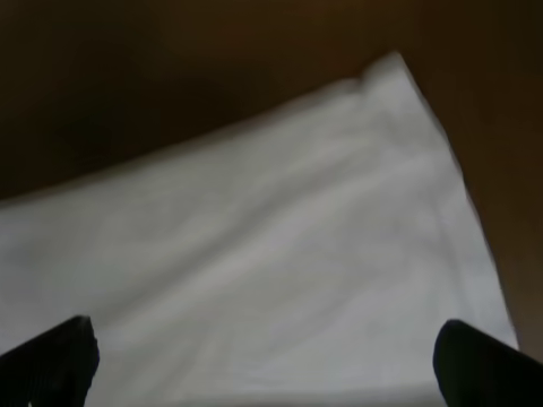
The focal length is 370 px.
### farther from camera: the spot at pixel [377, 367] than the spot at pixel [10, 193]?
no

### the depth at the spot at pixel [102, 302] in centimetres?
29.7 centimeters

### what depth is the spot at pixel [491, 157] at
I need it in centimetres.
22.8 centimeters

